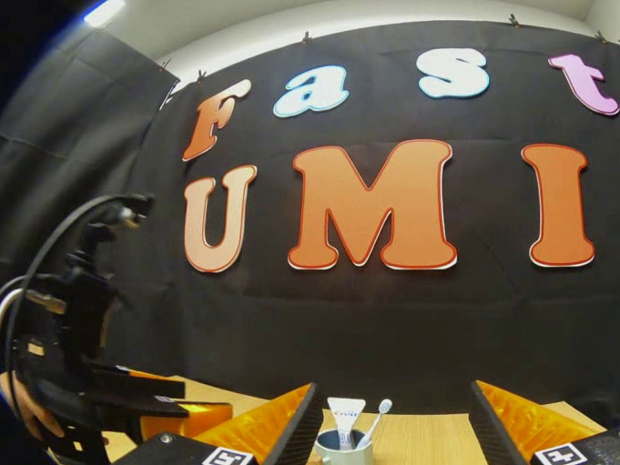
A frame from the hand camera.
What's farther from the viewpoint: point (282, 141) or point (614, 161)?
Options: point (614, 161) | point (282, 141)
point (282, 141)
Work out whether point (532, 362) or point (266, 225) is the more distant one.
Options: point (532, 362) | point (266, 225)
point (266, 225)
Tell me how far into the scene point (462, 270) sits, measured from the camera.
Options: 48.1 cm | 12.7 cm | 24.7 cm
48.1 cm
Is point (576, 208) further away from the camera than point (401, 50)?
Options: Yes | No
No
